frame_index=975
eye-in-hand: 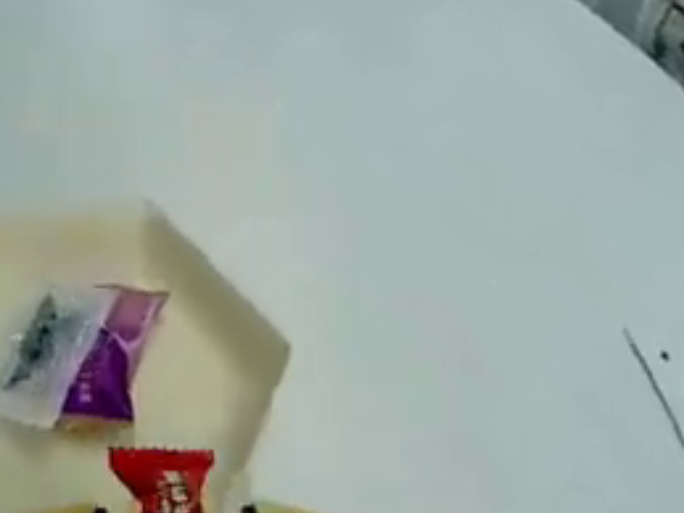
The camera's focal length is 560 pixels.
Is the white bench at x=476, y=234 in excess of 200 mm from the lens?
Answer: yes
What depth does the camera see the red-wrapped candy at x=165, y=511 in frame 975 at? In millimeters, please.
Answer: 115 mm or so.
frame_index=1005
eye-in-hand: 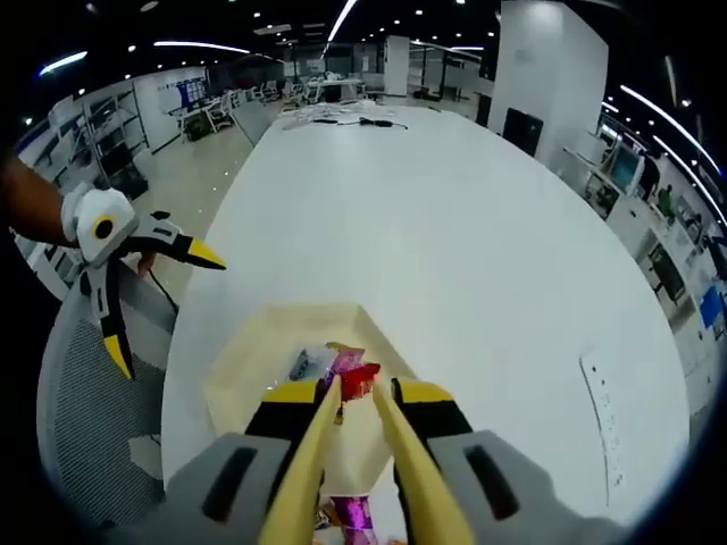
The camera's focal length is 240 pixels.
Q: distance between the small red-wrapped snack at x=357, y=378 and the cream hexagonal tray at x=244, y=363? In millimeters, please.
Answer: It comes to 172 mm.
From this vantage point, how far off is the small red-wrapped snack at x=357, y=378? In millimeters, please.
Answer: Estimated at 125 mm.
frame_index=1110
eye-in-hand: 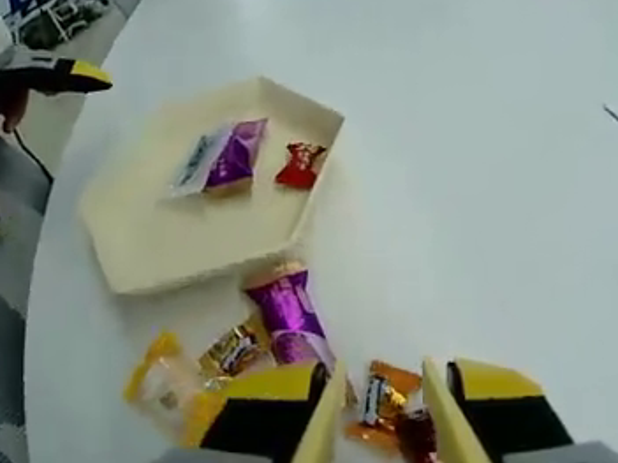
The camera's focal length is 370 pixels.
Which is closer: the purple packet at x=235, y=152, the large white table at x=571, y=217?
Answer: The large white table is the nearer one.
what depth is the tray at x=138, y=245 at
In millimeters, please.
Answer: It's roughly 263 mm from the lens.
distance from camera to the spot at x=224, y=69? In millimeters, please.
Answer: Close to 430 mm.
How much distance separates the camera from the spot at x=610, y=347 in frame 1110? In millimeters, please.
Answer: It's roughly 150 mm from the lens.
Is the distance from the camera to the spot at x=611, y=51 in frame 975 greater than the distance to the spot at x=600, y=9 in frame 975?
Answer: no
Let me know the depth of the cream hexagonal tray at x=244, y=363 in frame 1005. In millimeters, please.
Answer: It's roughly 233 mm from the lens.
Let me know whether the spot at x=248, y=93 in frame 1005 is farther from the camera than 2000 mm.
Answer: yes
